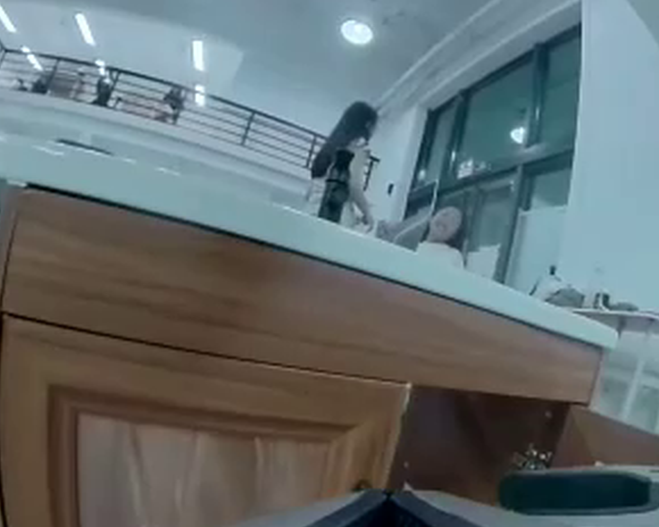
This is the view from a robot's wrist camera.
> Estimate how far from the lens the spot at pixel 301,157 is.
(a) 6.2 metres (b) 2.9 metres
(a) 6.2 metres
> Estimate how far from the lens the spot at pixel 566,160 is.
(a) 5.6 metres (b) 3.1 metres (c) 18.7 metres (d) 10.2 metres
(b) 3.1 metres
> Estimate how far from the lens the spot at pixel 221,391 is.
(a) 1.2 metres (b) 0.2 metres (c) 0.4 metres (d) 0.7 metres
(b) 0.2 metres
> Estimate how far from the lens the spot at pixel 416,187 is.
(a) 8.8 metres (b) 5.6 metres
(b) 5.6 metres
> Estimate how far from the lens the spot at pixel 278,67 is.
(a) 4.0 metres (b) 9.0 metres (c) 2.7 metres (d) 6.0 metres
(d) 6.0 metres
